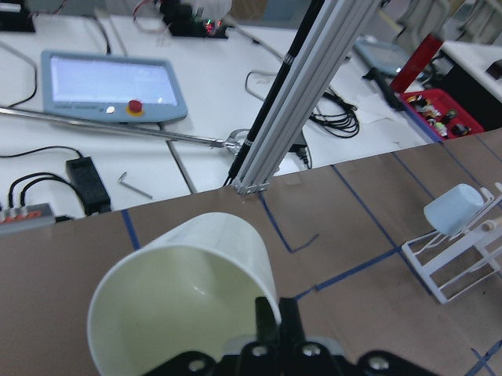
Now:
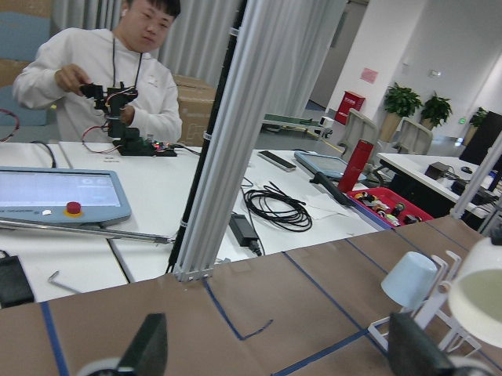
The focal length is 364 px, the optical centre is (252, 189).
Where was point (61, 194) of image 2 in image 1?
[121, 88]
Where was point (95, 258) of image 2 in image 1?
[157, 159]
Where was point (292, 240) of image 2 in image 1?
[338, 148]
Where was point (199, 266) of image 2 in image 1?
[258, 181]
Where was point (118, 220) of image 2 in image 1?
[176, 120]
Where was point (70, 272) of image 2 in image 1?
[136, 174]
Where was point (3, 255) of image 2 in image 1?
[77, 156]
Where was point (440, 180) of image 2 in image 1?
[500, 81]
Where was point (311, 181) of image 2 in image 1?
[364, 77]
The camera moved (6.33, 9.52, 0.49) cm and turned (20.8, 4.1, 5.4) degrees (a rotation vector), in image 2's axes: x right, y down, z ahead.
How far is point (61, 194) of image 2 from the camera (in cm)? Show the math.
In image 1: (121, 88)
Lens distortion: small
With the camera's turn undone = (121, 88) rotated by (-20.8, -4.1, -5.4) degrees = (92, 236)
Disparity in y = 236 - 194 = 42 px
Pixels from centre = 236 - 189 = 47 px
Depth = (focal length · move down - pixels from centre · move ahead) / disparity = (364 · 9.52 - 47 · 0.49) / 42 = (3465.28 - 23.03) / 42 = 3442.25 / 42 = 82.0 cm
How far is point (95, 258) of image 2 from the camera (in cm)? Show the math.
In image 1: (157, 159)
Lens distortion: small
With the camera's turn undone = (157, 159) rotated by (-20.8, -4.1, -5.4) degrees = (128, 306)
Disparity in y = 306 - 258 = 48 px
Pixels from centre = 306 - 189 = 117 px
Depth = (focal length · move down - pixels from centre · move ahead) / disparity = (364 · 9.52 - 117 · 0.49) / 48 = (3465.28 - 57.33) / 48 = 3407.95 / 48 = 71.0 cm
